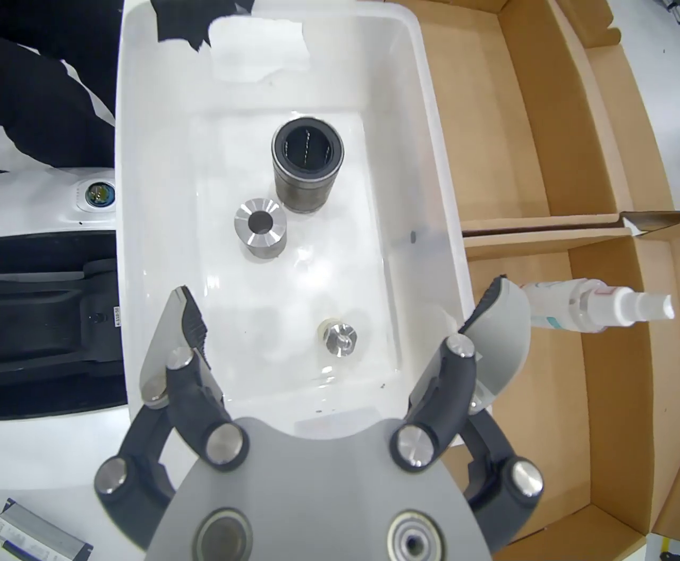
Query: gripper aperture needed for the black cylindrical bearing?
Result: 48 millimetres
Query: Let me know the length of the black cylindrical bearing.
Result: 73 millimetres
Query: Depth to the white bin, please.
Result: 249 millimetres
